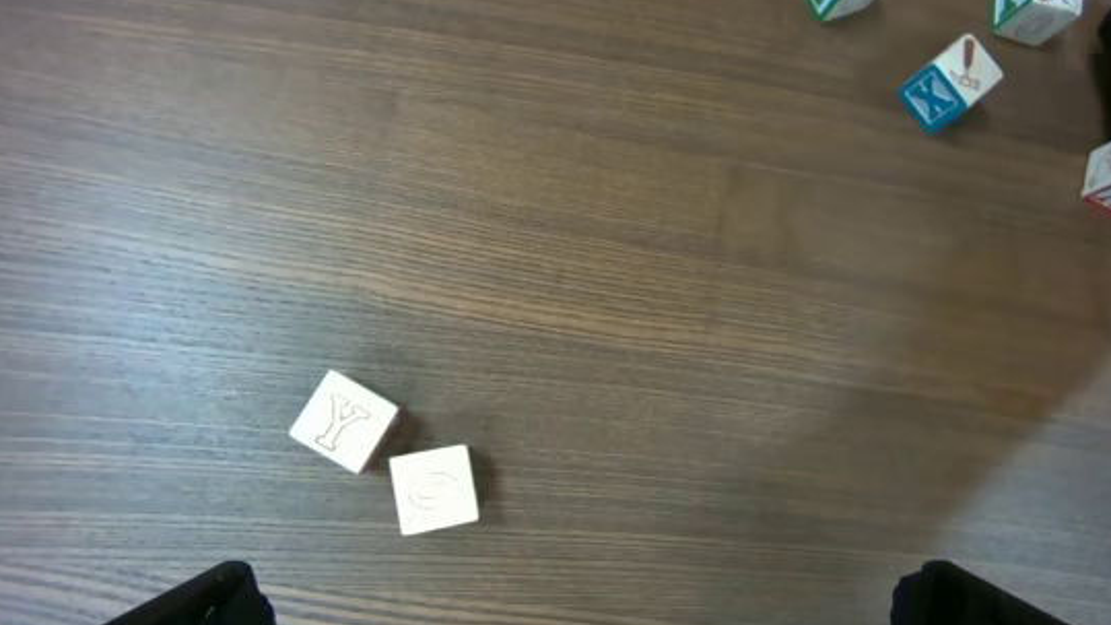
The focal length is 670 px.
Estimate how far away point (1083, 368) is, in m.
0.358
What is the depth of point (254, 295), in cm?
28.2
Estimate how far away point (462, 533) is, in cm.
28.6
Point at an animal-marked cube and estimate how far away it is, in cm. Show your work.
Pixel: (957, 79)
Opposite edges: (933, 62), (969, 107)
Apparent size = sqrt((969 - 933)**2 + (107 - 62)**2) = 58 px
True size ~ 2.9 cm
Distance = focal length * true size / apparent size = 670 * 2.9 / 58 = 33.5 cm
